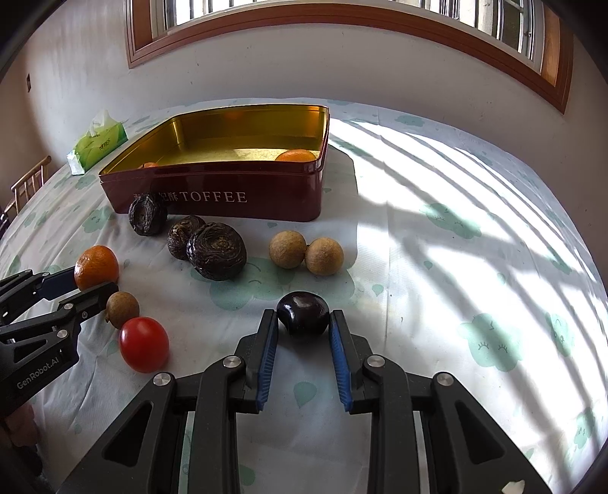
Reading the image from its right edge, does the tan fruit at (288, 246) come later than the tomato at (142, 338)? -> No
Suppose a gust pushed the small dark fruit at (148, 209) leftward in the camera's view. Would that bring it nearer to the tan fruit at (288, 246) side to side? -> No
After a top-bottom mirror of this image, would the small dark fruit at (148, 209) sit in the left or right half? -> Left
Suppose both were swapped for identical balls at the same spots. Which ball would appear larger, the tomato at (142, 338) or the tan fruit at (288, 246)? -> The tomato
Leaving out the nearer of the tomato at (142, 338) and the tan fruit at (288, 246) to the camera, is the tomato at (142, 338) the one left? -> No
